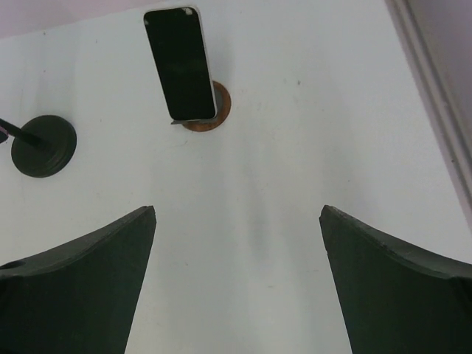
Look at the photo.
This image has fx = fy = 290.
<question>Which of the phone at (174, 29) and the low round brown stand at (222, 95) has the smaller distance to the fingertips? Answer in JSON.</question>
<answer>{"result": "phone"}</answer>
